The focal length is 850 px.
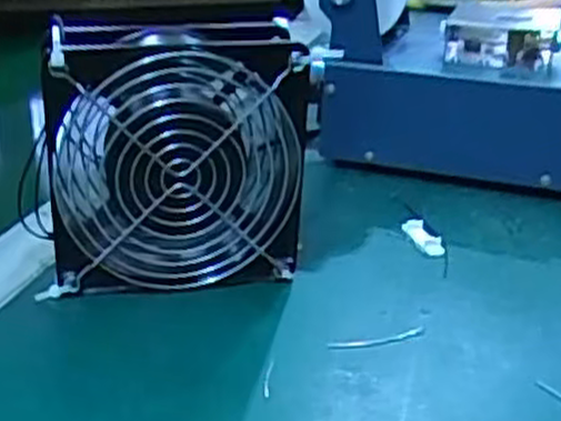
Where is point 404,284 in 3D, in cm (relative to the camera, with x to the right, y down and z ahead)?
(6.3, 3.8, 43.9)

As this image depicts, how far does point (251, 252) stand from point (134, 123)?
89 millimetres

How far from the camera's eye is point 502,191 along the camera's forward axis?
54.7 centimetres

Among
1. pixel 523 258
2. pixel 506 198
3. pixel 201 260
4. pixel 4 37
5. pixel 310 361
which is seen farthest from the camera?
pixel 4 37

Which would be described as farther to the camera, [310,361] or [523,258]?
[523,258]

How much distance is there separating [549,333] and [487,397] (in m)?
0.06

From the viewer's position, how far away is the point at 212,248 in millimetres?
414

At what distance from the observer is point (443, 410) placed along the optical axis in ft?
1.14

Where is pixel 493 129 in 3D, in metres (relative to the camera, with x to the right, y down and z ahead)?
(0.162, -0.061, 0.675)

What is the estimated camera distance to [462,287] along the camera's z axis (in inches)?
17.43

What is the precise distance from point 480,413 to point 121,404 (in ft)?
0.47

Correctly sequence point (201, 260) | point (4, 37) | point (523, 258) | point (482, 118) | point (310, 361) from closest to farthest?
point (310, 361) < point (201, 260) < point (523, 258) < point (482, 118) < point (4, 37)

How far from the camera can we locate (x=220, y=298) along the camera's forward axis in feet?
1.38

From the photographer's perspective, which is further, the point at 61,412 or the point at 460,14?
the point at 460,14

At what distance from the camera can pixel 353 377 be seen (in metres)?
0.36

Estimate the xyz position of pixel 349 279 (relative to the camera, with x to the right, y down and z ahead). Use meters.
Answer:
(0.035, 0.036, 0.442)

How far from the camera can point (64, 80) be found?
362 mm

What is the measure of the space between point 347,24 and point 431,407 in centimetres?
27.9

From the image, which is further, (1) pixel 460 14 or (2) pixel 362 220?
(1) pixel 460 14

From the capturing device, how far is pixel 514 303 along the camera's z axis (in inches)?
16.97

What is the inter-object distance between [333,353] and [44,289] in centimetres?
14.4

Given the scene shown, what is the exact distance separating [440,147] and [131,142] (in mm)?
349

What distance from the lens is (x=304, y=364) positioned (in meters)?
0.37
